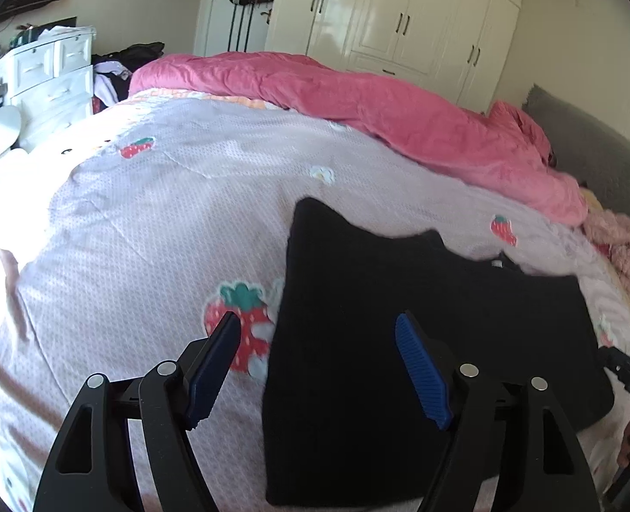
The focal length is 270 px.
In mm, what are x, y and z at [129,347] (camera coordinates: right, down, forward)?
(-121, 60, 135)

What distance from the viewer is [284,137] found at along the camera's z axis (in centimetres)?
38.6

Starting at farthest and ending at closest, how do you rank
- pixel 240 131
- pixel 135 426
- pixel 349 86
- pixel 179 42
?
pixel 179 42, pixel 349 86, pixel 240 131, pixel 135 426

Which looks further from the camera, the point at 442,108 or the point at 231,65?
the point at 231,65

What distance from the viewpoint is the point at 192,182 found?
0.264 metres

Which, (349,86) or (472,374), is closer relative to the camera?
(472,374)

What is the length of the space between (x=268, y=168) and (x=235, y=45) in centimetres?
315.4

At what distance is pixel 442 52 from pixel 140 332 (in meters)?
2.921

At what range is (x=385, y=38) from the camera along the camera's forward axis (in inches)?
70.06

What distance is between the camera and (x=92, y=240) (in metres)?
0.182

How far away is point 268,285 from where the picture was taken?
8.00 inches

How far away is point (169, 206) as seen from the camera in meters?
0.232

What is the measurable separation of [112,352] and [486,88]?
3217 millimetres

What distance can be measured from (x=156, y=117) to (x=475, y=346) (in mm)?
583

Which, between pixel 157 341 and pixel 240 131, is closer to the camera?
pixel 157 341

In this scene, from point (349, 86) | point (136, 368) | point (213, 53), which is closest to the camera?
point (136, 368)

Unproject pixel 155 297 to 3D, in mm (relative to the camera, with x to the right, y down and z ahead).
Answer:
(-117, 31, 168)

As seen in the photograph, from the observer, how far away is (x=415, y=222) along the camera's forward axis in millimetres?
311

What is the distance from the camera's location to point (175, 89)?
55.6 centimetres

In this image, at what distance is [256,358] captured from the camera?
0.521 ft

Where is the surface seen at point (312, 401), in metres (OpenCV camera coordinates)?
(-0.001, 0.078, 0.128)

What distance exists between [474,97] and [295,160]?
285.1cm

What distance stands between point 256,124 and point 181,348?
379mm
